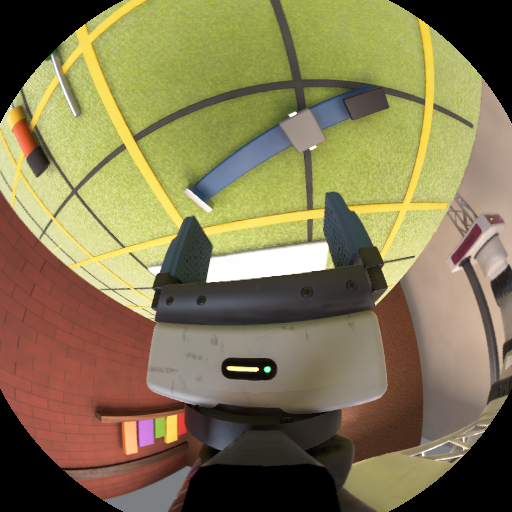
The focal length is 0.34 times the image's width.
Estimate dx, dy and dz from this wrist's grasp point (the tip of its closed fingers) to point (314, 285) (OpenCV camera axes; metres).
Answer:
(0.018, 0.037, -0.066)

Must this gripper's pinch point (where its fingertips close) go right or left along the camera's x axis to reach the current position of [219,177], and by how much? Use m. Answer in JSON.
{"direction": "left", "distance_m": 0.044}

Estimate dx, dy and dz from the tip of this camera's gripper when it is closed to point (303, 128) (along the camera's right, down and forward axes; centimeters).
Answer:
(3.5, -8.0, -1.5)

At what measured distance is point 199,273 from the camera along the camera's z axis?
4.72 inches

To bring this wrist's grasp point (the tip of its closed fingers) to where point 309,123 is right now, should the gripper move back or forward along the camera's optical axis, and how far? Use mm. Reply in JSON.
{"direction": "back", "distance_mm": 19}

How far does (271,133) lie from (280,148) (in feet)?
0.059

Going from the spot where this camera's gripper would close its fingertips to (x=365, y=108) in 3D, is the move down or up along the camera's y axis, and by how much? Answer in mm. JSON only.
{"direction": "up", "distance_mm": 102}

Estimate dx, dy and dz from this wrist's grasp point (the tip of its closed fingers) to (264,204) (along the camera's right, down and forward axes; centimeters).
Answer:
(0.6, -3.8, 8.2)

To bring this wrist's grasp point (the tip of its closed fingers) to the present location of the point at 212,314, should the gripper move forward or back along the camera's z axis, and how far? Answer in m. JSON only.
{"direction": "back", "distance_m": 0.064}

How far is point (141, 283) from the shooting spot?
1.323ft

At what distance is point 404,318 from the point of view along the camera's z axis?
1.323 meters

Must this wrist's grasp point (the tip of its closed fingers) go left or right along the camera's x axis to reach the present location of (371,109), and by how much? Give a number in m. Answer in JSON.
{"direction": "right", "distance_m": 0.097}

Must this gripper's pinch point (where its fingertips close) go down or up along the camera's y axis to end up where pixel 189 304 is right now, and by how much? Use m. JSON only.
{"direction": "down", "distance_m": 0.047}

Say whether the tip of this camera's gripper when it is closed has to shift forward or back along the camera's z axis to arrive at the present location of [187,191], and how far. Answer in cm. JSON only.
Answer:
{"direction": "forward", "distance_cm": 3.9}

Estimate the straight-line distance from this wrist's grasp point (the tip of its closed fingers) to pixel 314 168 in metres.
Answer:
0.100

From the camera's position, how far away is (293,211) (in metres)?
0.217

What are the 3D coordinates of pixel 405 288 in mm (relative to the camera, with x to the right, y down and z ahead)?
(1966, 427, 1663)

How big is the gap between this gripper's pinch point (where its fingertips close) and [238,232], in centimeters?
12.7

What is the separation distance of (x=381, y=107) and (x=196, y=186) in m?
0.211

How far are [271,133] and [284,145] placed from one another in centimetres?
1.8
